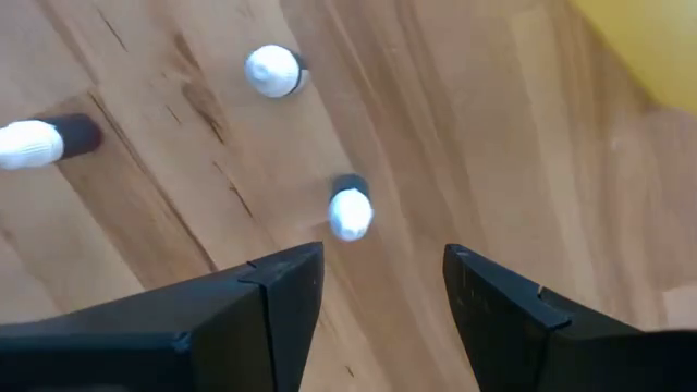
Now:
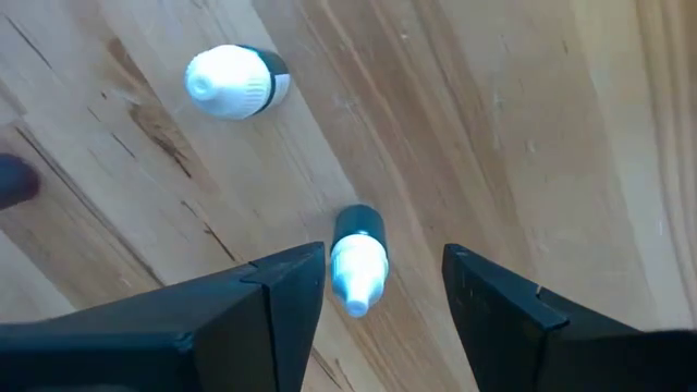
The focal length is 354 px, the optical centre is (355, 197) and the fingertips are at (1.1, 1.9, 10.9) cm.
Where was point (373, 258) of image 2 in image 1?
[362, 207]
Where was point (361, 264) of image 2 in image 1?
[352, 209]
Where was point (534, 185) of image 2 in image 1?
[483, 168]
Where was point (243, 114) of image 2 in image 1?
[280, 93]
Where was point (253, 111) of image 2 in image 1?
[286, 92]
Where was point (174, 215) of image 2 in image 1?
[206, 173]
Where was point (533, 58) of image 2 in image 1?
[485, 73]
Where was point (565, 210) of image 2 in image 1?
[506, 190]
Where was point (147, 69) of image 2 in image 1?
[200, 58]
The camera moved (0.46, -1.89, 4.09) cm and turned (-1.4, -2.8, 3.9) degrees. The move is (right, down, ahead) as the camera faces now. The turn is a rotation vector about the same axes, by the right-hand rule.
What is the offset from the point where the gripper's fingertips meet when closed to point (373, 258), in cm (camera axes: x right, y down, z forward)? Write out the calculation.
Match in image 1: (362, 207)
Lens distortion: small
Corrected for the turn = (362, 207) rotated by (1.4, 2.8, -3.9) degrees = (380, 197)
Parallax in y = 197 - 258 = -61 px
Pixels from centre = 197 - 197 = 0 px
Depth = (focal length * move down - pixels from centre * move ahead) / parallax = (354 * (-1.89) - 0 * 4.09) / (-61) = (-669.06 - 0) / (-61) = -669.06 / (-61) = 11.0 cm
Right of the camera = (x - centre x) * depth / focal length = (373 - 355) * 11.0 / 354 = 0.6 cm
Down from the camera = (y - centre y) * depth / focal length = (258 - 197) * 11.0 / 354 = 1.9 cm
From the fingertips = (right, down, depth) - fingertips = (0.6, 1.9, 11.0) - (1.1, 1.9, 10.9) = (-0.5, 0.0, 0.1) cm
Would closing now pinch that exact spot? yes
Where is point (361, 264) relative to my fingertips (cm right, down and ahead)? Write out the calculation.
Match in image 1: (352, 209)
Lens distortion: small
Corrected for the turn = (352, 209) rotated by (1.4, 2.8, -3.9) degrees = (370, 200)
Parallax in y = 200 - 264 = -64 px
Pixels from centre = 200 - 197 = 3 px
Depth = (focal length * move down - pixels from centre * move ahead) / parallax = (354 * (-1.89) - 3 * 4.09) / (-64) = (-669.06 - 12.27) / (-64) = -681.33 / (-64) = 10.6 cm
Right of the camera = (x - centre x) * depth / focal length = (361 - 355) * 10.6 / 354 = 0.2 cm
Down from the camera = (y - centre y) * depth / focal length = (264 - 197) * 10.6 / 354 = 2.0 cm
From the fingertips = (right, down, depth) - fingertips = (0.2, 2.0, 10.6) - (1.1, 1.9, 10.9) = (-0.9, 0.1, -0.3) cm
Would closing now pinch that exact spot? yes
